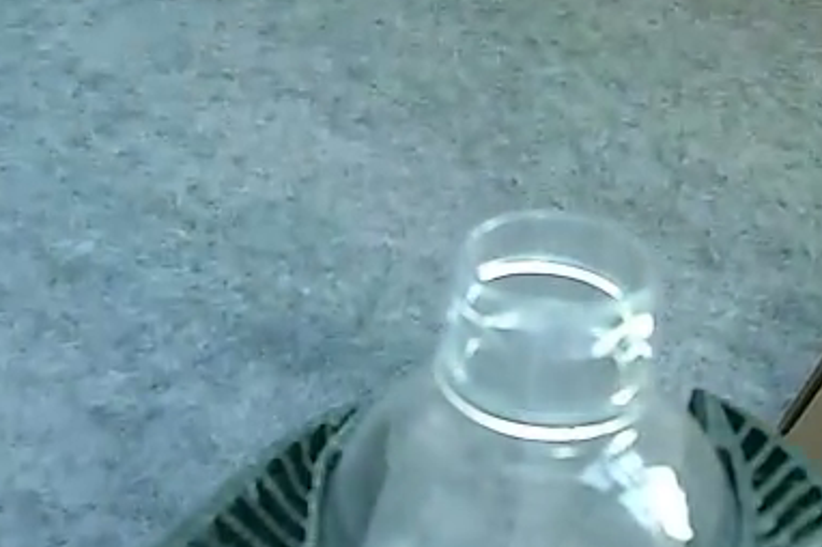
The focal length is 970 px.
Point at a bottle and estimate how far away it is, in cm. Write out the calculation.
Position in the image: (530, 515)
Endpoints: (330, 481), (726, 481)
Apparent size = 726 - 330 = 396 px
Physical size ≈ 4.3 cm
Distance from the camera = focal length · physical size / apparent size = 970 · 4.3 / 396 = 10.5 cm
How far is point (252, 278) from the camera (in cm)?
26.8
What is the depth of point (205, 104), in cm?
30.9
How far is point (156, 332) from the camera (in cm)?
25.3
